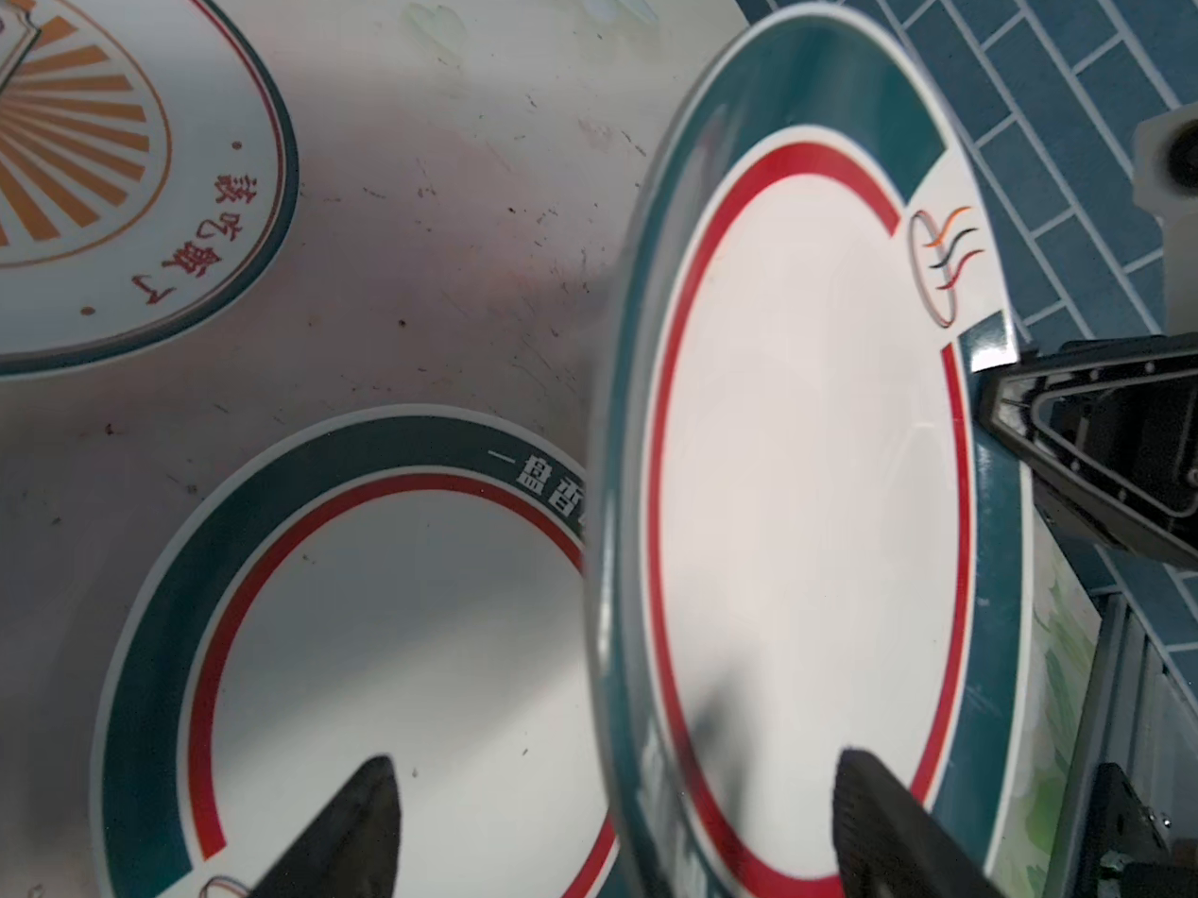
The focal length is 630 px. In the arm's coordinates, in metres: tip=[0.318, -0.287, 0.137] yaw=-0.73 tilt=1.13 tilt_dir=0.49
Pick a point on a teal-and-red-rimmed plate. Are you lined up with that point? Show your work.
Teal-and-red-rimmed plate: pixel (358, 614)
Spot straight below the gripper: (608, 782)
Error right in the image ≈ -0.006 m
Error up in the image ≈ 0.051 m
Image right, in the arm's axes = (cos(yaw), sin(yaw)) = (cos(-0.73), sin(-0.73)) = (0.745, -0.667)
Image up, in the arm's axes = (-sin(yaw), cos(yaw)) = (0.667, 0.745)
Move = error right × image right + error up × image up = -0.006 × (0.745, -0.667) + 0.051 × (0.667, 0.745) = (0.030, 0.042) m
Target = tip + move = (0.318, -0.287) + (0.030, 0.042) = (0.348, -0.245) m
Distance to move = √(0.030² + 0.042²) = 0.052 m
Lined up (within 0.02 m)? 0.052 ≥ 0.02, so no
